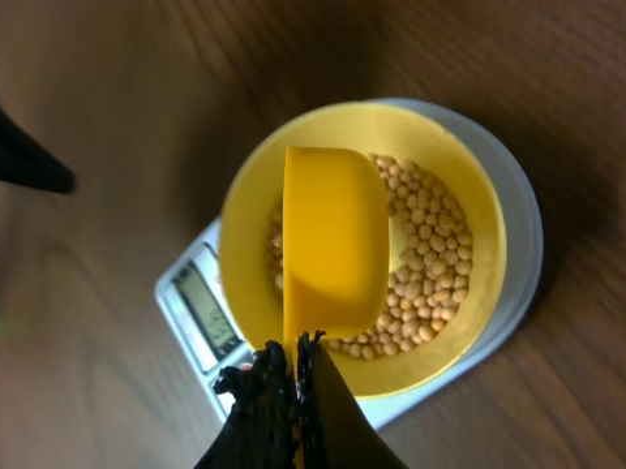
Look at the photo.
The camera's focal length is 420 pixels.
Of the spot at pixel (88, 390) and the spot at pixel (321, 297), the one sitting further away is the spot at pixel (88, 390).
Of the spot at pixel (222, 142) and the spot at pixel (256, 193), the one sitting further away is the spot at pixel (222, 142).
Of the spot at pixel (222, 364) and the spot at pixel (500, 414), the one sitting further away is the spot at pixel (222, 364).
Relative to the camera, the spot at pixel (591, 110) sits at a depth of 22.1 centimetres.
